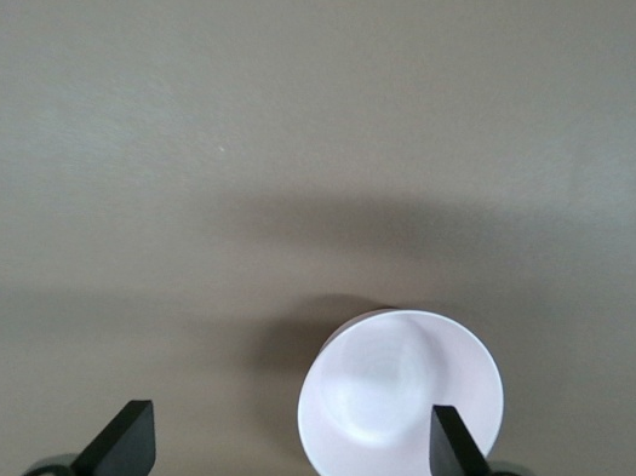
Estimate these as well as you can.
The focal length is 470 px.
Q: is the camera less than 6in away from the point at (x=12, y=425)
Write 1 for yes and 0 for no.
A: 0
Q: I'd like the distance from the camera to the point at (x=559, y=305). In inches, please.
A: 12.2in
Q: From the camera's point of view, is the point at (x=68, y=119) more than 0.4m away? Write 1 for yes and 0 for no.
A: 0
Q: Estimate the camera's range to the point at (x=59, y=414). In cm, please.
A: 29.1cm
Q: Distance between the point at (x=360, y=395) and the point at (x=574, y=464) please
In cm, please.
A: 17.0cm
